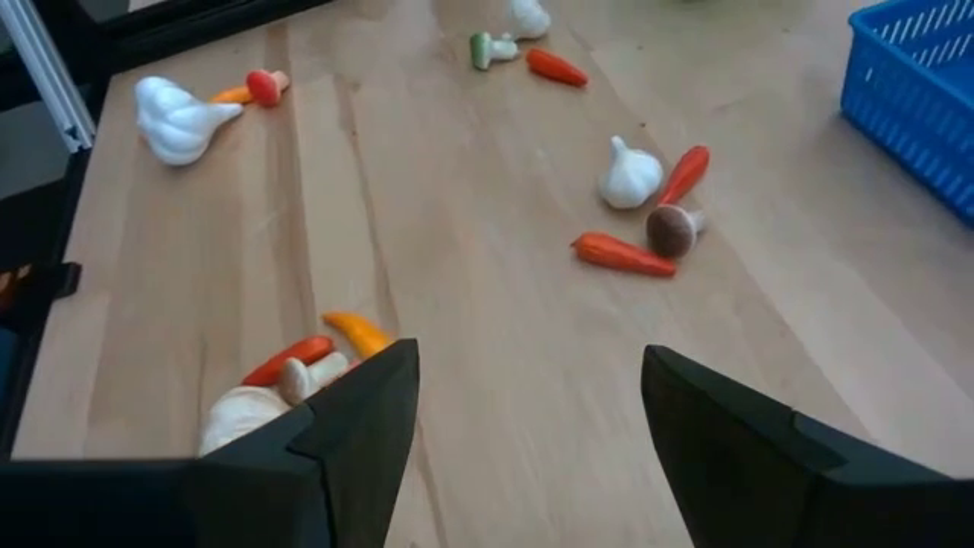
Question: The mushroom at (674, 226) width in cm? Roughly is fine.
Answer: around 3 cm

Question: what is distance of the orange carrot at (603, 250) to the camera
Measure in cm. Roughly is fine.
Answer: around 27 cm

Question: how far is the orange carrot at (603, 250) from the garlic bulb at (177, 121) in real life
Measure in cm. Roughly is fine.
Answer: around 32 cm

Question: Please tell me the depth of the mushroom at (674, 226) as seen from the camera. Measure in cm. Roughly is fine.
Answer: around 26 cm

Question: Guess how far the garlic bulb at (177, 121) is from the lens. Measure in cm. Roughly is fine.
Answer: around 36 cm

